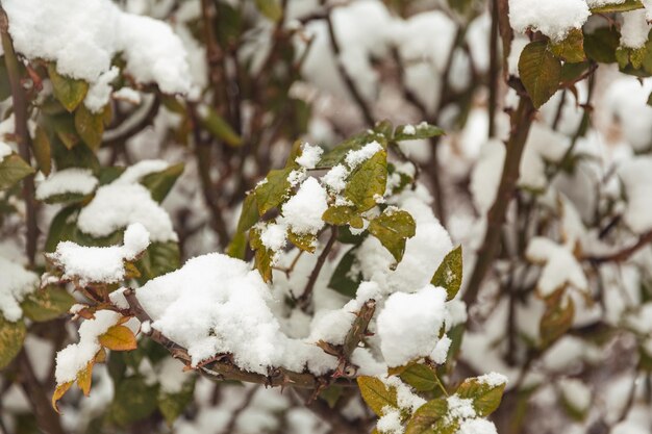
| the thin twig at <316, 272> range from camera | 32 in. |
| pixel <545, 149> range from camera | 42 in. |
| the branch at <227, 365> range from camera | 29 in. |
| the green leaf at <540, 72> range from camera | 30 in. |
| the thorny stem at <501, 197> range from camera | 37 in. |
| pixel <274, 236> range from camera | 29 in. |
